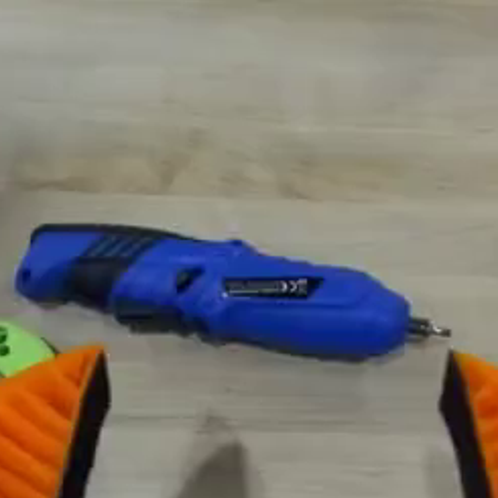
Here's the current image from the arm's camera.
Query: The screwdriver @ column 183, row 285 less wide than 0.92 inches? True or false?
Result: false
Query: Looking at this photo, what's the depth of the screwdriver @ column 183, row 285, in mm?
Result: The depth is 379 millimetres.
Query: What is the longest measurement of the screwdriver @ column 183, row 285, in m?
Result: 0.226 metres, roughly.
